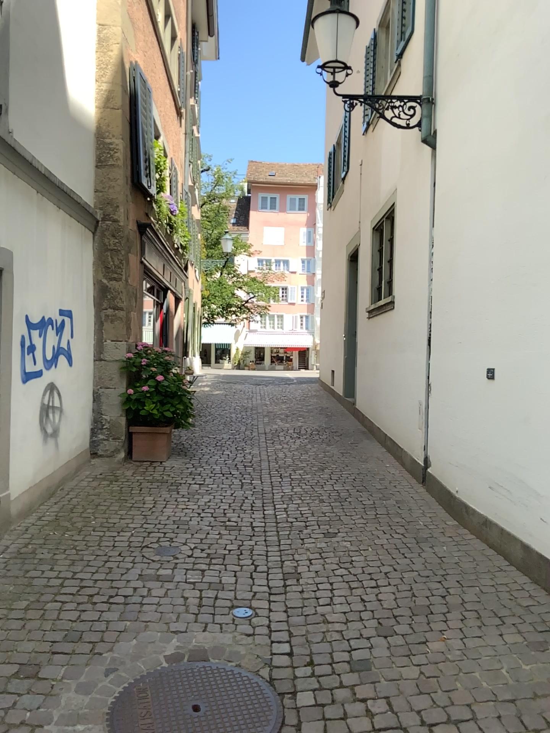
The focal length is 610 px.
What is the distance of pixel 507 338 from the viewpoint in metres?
4.07

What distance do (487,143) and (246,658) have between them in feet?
12.4

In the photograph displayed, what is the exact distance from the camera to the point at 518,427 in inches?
152

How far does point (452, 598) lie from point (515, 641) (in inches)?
20.0

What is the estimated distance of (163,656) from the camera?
294cm

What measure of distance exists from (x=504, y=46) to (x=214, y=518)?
405 centimetres

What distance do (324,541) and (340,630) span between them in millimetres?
1244

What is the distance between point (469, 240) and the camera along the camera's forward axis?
472 cm

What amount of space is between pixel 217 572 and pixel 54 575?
99cm

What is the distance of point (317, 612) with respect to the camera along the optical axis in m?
3.37

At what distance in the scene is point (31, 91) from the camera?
15.9 ft

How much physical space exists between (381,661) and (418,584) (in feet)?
2.87

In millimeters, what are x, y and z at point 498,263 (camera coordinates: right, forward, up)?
(1536, 4215, 698)

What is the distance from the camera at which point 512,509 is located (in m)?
3.90

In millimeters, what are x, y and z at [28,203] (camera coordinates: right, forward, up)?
(-1936, 4770, 1260)

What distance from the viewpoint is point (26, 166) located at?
459 cm

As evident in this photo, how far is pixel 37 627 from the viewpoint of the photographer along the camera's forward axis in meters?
3.12

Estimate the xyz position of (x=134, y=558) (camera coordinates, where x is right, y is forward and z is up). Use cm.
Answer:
(-94, 403, -128)
